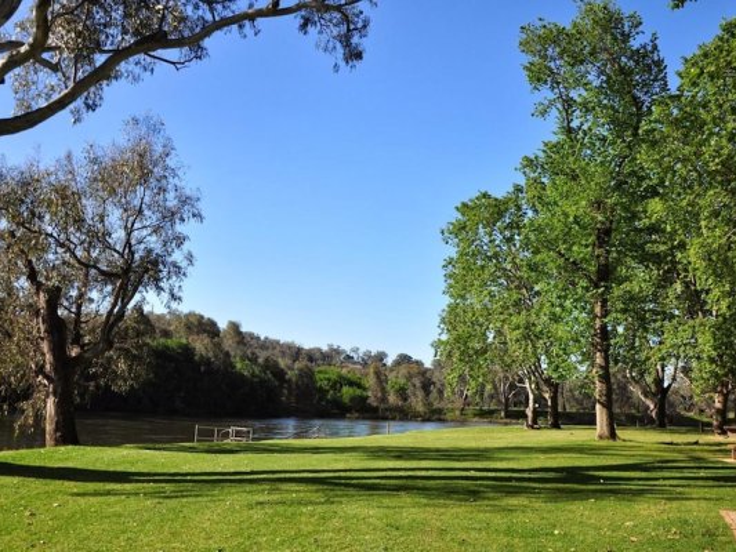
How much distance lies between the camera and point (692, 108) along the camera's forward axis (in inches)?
817

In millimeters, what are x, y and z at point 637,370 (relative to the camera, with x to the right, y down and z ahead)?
(12624, 4434, 31521)

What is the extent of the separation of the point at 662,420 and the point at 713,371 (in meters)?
17.1

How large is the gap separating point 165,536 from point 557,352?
18.9 metres

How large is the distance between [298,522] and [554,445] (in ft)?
56.5

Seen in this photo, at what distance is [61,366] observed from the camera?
75.8 ft

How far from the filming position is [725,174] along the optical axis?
19176 millimetres

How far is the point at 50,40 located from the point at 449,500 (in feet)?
39.1

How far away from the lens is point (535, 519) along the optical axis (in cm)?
908

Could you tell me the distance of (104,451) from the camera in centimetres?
1962

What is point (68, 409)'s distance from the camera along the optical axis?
23.4 meters

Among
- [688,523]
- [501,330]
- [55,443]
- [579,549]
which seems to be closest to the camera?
[579,549]

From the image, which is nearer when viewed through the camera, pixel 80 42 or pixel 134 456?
pixel 80 42

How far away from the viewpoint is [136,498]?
11.1m

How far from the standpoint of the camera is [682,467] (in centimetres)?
1606

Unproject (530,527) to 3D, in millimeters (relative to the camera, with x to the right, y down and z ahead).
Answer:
(2056, 3177, 8516)

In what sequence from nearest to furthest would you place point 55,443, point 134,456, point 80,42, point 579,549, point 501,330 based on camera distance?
point 579,549, point 80,42, point 134,456, point 55,443, point 501,330

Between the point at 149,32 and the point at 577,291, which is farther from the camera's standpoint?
the point at 577,291

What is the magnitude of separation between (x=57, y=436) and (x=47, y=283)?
5.15m

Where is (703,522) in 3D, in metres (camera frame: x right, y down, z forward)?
(4.41, 3.24, 8.81)

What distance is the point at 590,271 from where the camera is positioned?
24.6 metres

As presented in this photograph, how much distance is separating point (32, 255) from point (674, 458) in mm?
20493

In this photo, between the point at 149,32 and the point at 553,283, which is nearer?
the point at 149,32
